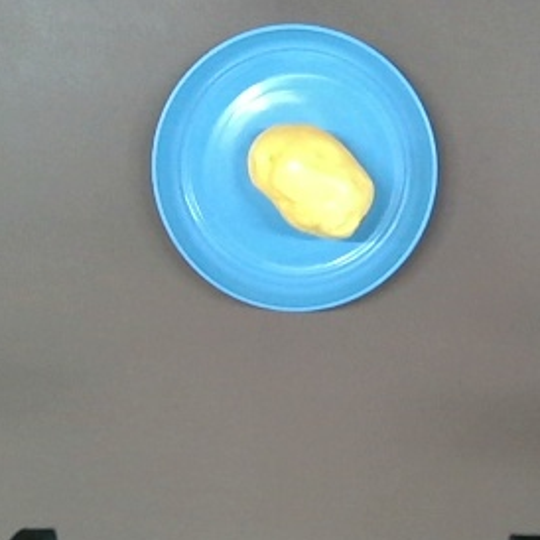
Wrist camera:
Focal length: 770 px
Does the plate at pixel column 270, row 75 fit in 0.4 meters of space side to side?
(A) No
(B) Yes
(B) Yes
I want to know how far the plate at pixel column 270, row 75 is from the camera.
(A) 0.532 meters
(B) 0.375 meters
(A) 0.532 meters
